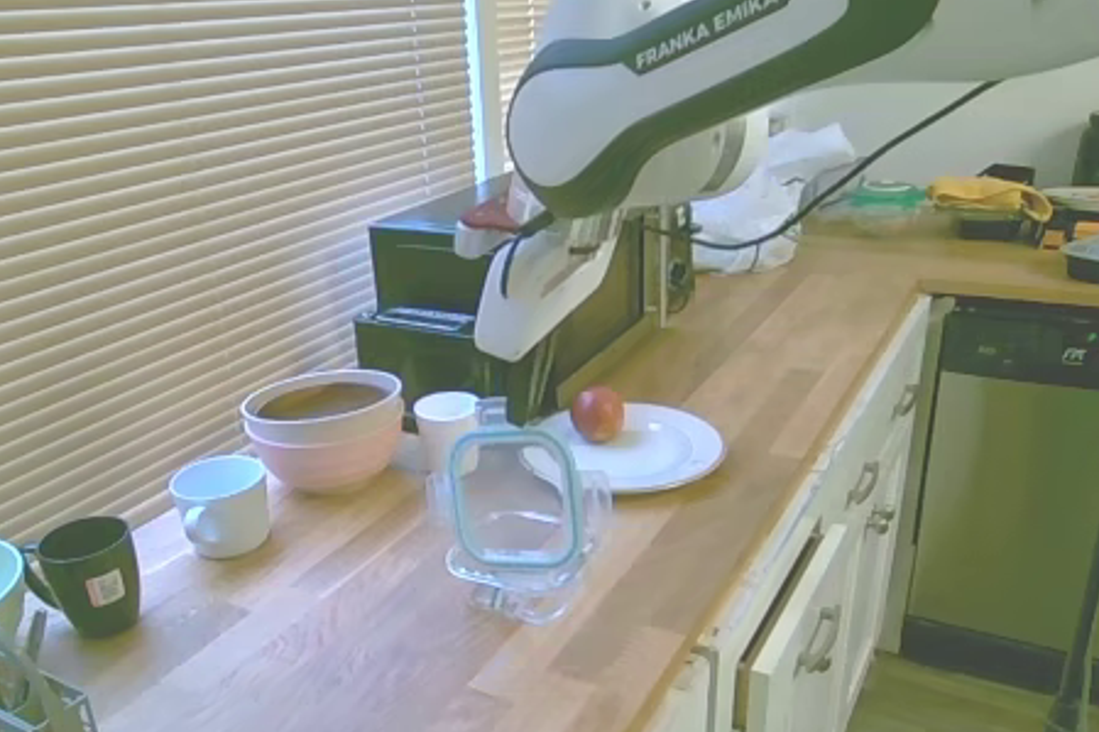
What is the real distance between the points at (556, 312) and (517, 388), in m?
0.085
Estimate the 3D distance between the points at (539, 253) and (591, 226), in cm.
4.6
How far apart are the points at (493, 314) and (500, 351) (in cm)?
2.7
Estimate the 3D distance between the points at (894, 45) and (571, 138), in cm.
17.0
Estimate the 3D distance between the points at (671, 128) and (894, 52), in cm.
11.0
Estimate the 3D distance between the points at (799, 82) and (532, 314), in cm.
26.9
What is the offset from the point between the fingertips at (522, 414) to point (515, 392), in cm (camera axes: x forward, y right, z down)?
-2.1, -0.7, -1.7
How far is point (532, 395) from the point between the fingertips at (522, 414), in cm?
3.2
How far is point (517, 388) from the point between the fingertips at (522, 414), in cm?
3.3
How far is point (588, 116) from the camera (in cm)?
52.4
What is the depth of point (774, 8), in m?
0.448
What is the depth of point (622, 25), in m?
0.614
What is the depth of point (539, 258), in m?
0.668
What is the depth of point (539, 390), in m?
0.805
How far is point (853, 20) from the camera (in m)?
0.428
